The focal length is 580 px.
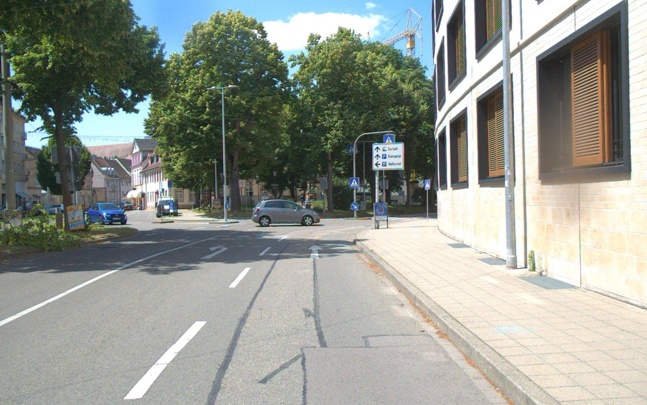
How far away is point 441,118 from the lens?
2291 cm

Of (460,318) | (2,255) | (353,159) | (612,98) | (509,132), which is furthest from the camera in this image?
(353,159)

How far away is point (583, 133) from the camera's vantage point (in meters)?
9.03

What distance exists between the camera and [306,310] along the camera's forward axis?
26.3ft

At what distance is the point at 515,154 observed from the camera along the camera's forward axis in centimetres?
1164

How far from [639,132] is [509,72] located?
13.7ft

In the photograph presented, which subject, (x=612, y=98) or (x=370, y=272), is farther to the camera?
(x=370, y=272)

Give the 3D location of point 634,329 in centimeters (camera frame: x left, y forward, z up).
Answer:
(-310, 582, -121)

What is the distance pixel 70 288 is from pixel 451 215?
42.8 ft

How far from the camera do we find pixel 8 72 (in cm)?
2324

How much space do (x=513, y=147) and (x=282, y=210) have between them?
2477cm

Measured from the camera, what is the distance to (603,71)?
831cm

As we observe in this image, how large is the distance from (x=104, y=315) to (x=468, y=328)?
460 centimetres

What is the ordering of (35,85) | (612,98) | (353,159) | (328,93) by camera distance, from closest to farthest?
(612,98), (35,85), (328,93), (353,159)

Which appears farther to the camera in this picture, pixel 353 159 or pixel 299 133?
pixel 353 159

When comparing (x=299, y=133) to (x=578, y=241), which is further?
(x=299, y=133)

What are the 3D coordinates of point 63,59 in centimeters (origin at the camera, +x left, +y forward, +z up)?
(976, 2192, 511)

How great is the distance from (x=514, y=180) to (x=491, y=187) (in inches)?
70.0

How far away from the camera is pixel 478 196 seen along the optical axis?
48.9 ft

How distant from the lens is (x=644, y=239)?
23.3ft

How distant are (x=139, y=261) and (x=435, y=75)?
15.5 metres

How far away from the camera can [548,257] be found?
10.1 metres

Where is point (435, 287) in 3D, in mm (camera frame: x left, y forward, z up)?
(-1731, 9023, -1252)
